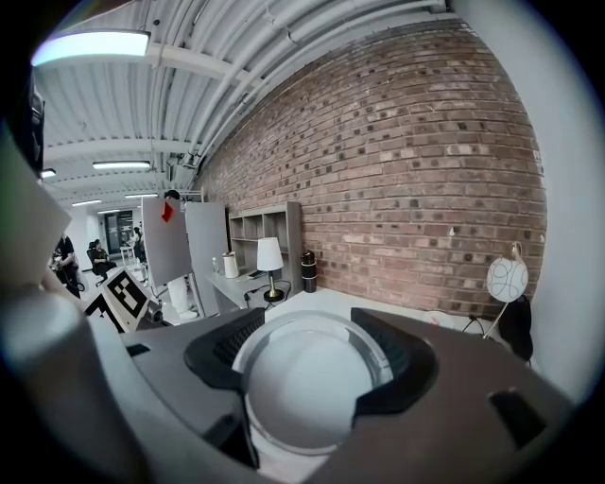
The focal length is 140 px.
(1) Is it the point at <304, 336> or the point at <278, 197> that's farther from the camera? Return JSON.
Solution: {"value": "point at <278, 197>"}
(2) Is it the point at <437, 279> or the point at <198, 289> that's farther from the camera? Return JSON.
Solution: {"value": "point at <198, 289>"}
(3) Is it the point at <254, 151> or the point at <415, 243> that's farther from the camera? Return JSON.
Solution: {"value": "point at <254, 151>"}
(4) How far does the point at <354, 286> lie from the point of view of this shot? [m] Roughly is fine. Return JSON.
Solution: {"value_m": 0.79}
